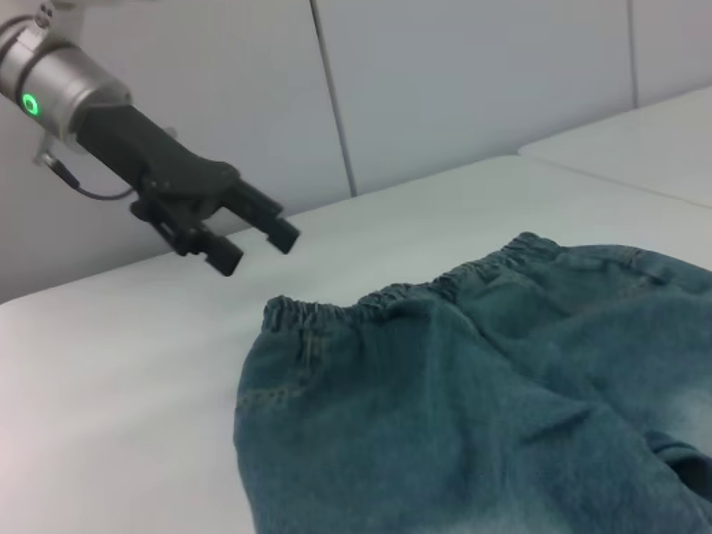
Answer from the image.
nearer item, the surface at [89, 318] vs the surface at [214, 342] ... The surface at [214, 342]
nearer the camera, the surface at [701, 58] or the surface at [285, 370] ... The surface at [285, 370]
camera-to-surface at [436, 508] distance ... 38.1 cm
